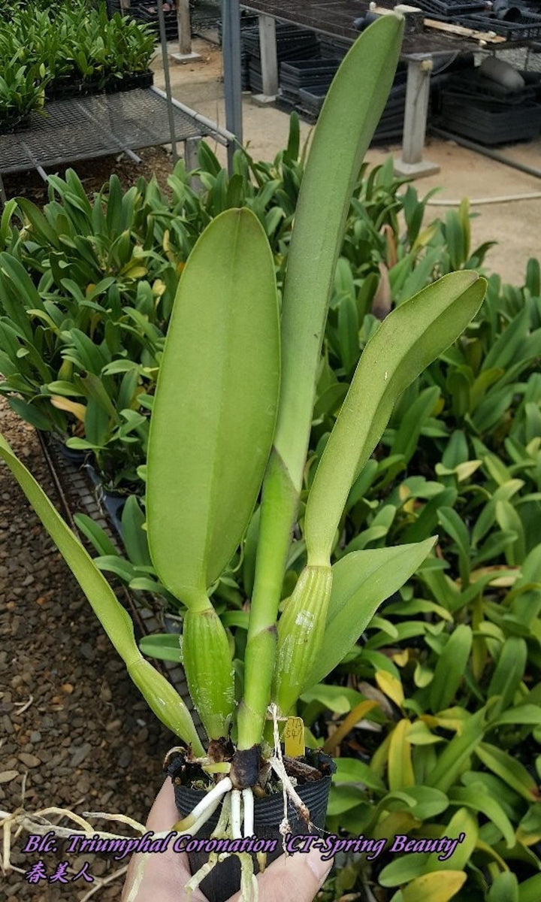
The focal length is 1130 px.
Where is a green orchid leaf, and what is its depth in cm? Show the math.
Position in the image: (212, 404)
Edges: (188, 604), (242, 209)
Size in the image = √((242 - 188)² + (604 - 209)²) = 399 px
Real size ≈ 21.6 cm
Distance from the camera = focal length × real size / size in the image = 1130 × 21.6 / 399 = 61.2 cm
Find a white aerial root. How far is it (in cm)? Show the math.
Position in the image: (285, 779)
Edges: (270, 705), (285, 849)
Size in the image = √((285 - 270)² + (849 - 705)²) = 145 px
Real size ≈ 7.9 cm
Distance from the camera = focal length × real size / size in the image = 1130 × 7.9 / 145 = 61.6 cm
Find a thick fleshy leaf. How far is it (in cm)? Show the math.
Position in the image: (308, 324)
Edges: (238, 740), (379, 21)
Size in the image = √((379 - 238)² + (740 - 21)²) = 733 px
Real size ≈ 40.7 cm
Distance from the camera = focal length × real size / size in the image = 1130 × 40.7 / 733 = 62.7 cm
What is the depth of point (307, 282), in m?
0.627
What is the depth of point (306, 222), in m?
0.627
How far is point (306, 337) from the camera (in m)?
0.626
